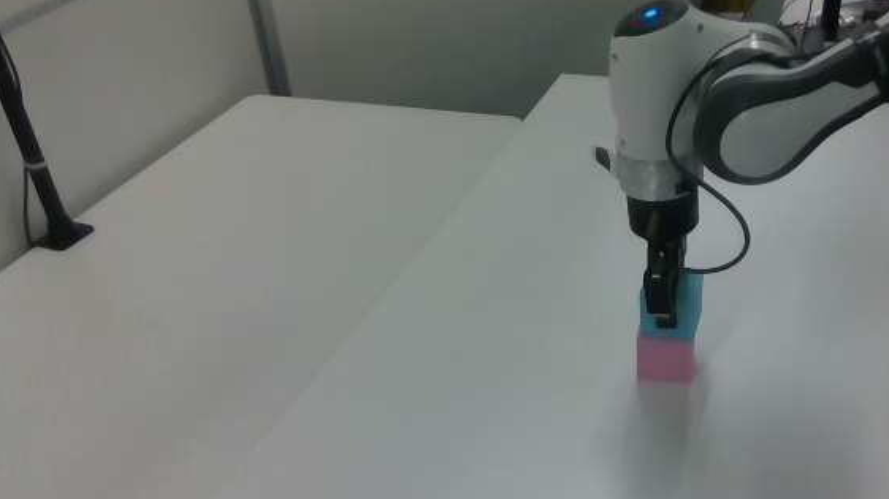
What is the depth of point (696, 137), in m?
0.860
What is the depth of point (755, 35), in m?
0.889
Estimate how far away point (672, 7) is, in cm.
88.6
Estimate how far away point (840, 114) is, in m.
0.816
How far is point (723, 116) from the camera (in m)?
0.824
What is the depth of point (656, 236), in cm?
101.0
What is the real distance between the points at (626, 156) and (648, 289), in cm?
14.7
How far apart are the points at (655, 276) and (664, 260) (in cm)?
2.8
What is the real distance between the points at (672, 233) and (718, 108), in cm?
19.9
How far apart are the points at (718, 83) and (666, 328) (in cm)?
31.9
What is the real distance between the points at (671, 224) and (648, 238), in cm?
3.0
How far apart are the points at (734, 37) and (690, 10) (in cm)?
4.8
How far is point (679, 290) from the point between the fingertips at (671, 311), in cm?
2.9
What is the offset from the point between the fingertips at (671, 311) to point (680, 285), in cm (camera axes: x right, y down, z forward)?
1.2, -3.0, 0.7
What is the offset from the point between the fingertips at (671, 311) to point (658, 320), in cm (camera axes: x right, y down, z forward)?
-2.0, 1.2, -3.0
